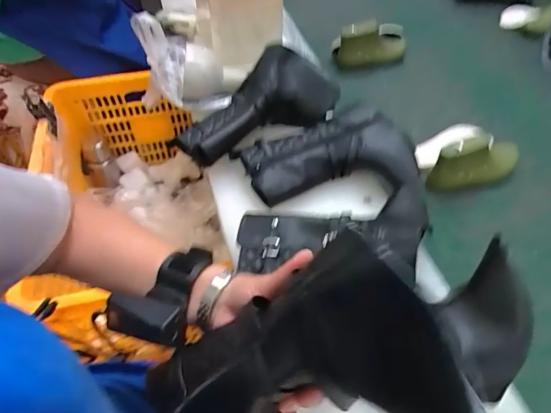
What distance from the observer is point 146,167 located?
1118mm

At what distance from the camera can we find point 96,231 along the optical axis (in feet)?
1.163

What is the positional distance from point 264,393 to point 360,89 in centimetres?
91.9

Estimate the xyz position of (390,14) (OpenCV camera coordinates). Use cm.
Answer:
(36.9, -61.7, 126.2)

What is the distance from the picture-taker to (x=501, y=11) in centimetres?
109.5

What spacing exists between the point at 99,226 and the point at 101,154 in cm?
74.0

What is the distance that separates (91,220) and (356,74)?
0.780 m

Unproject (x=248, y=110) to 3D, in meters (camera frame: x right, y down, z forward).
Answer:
(-0.042, -0.144, 0.592)

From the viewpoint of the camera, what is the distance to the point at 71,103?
0.943 m

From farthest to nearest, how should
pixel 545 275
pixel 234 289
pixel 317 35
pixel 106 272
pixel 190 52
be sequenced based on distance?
pixel 317 35 > pixel 190 52 > pixel 545 275 > pixel 106 272 > pixel 234 289

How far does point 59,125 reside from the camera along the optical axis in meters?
0.888

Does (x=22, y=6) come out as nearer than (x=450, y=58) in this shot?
Yes

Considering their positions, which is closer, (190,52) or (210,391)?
(210,391)

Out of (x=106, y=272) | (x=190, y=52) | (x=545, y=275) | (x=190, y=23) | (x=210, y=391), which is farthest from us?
(x=190, y=23)

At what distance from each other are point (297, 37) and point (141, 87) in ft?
1.277

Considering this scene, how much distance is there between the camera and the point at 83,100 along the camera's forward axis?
0.953m

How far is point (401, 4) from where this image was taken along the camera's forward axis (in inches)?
49.14

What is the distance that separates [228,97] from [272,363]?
53.4 centimetres

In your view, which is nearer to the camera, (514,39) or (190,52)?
(190,52)

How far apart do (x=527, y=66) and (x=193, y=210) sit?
89.1 cm

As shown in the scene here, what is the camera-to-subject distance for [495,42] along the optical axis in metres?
1.046

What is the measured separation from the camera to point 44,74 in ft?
3.320

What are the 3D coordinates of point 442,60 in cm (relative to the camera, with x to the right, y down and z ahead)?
(42.1, -36.9, 98.8)
